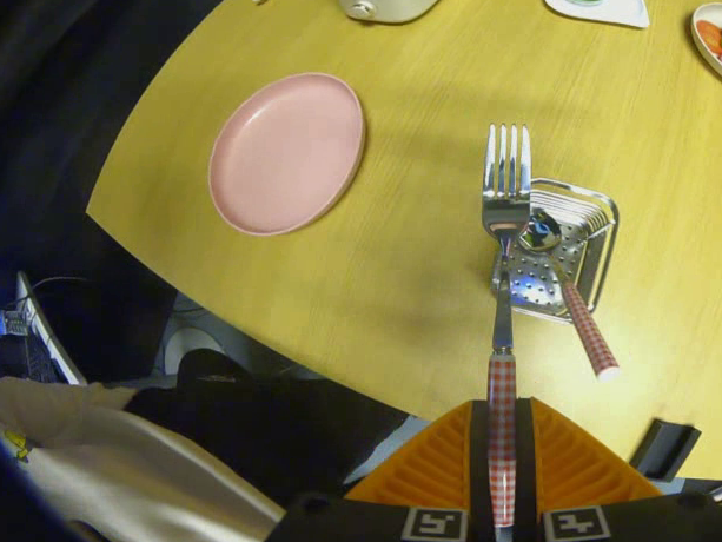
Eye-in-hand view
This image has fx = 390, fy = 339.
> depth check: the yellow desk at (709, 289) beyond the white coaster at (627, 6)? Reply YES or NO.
NO
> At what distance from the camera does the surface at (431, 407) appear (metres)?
approx. 0.351 m
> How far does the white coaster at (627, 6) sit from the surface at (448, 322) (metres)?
approx. 0.504 m
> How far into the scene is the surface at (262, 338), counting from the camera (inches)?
approx. 17.1 in
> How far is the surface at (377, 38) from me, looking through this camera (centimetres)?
approx. 42.1 cm
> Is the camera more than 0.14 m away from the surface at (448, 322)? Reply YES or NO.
YES
